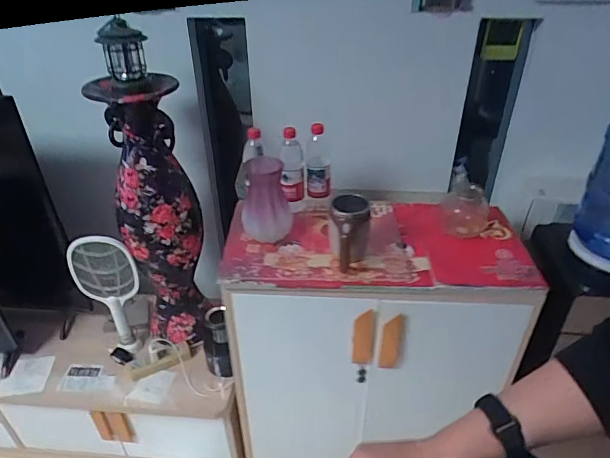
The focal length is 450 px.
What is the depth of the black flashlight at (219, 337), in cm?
128.3
